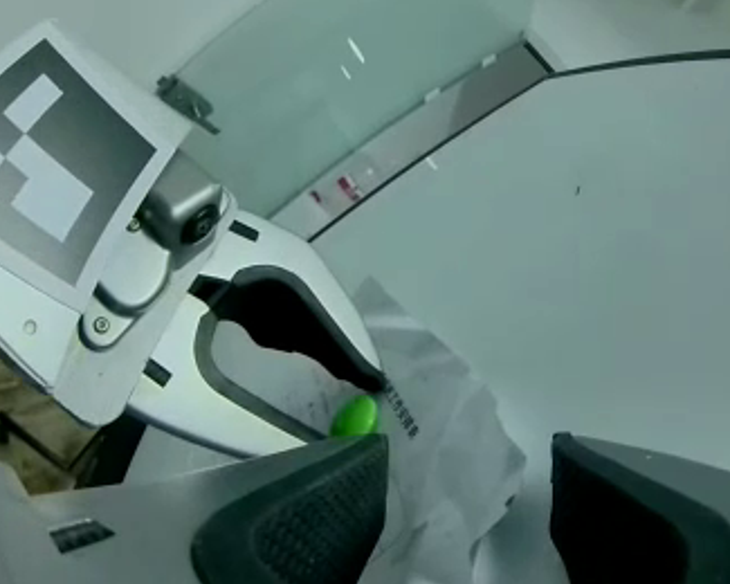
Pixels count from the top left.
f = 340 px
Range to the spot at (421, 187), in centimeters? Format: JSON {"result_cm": 43.6}
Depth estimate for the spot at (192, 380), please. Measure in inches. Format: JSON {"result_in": 4.9}
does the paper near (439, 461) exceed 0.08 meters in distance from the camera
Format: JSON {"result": true}
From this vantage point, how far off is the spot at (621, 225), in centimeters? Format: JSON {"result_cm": 14.1}
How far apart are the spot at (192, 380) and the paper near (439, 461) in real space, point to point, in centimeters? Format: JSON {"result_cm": 9.8}
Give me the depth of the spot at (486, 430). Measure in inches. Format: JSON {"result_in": 4.8}
